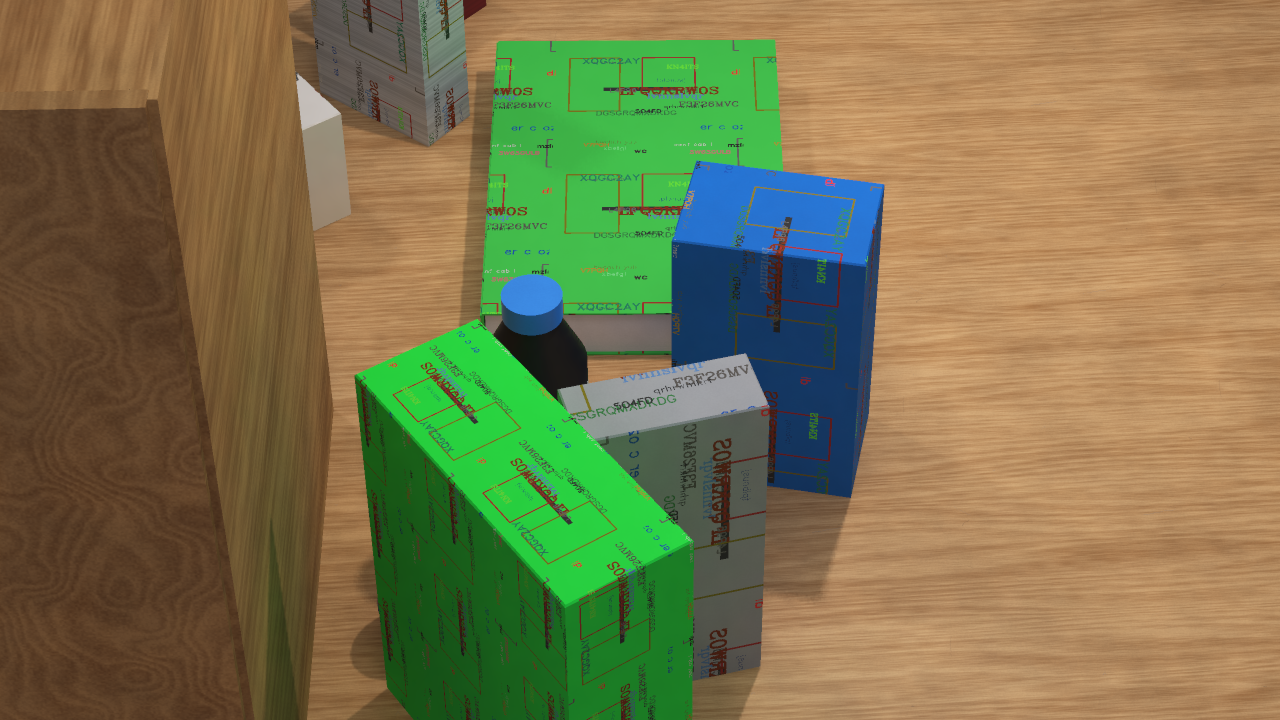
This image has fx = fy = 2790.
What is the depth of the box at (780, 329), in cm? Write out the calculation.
True size ≈ 10.1 cm
Edge pixels: (671, 322), (873, 336)
Size in the image = √((873 - 671)² + (336 - 322)²) = 202 px
Depth = focal length × true size / size in the image = 2790 × 10.1 / 202 = 139.5 cm
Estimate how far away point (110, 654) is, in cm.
110.6
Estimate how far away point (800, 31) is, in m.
1.74
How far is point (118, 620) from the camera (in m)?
1.09
